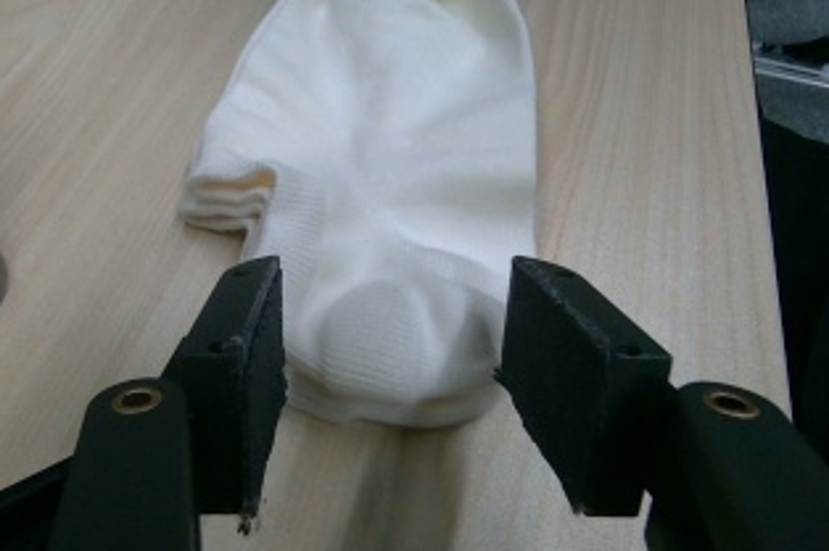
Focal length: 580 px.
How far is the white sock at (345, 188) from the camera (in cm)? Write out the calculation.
True span: about 9.0 cm
Edges: (186, 188), (534, 188)
Span in the image = 534 - 186 = 348 px
Distance from the camera = focal length * true span / span in the image = 580 * 9.0 / 348 = 15.0 cm
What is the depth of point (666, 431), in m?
0.068
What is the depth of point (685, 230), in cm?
15.5
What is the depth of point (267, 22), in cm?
17.1
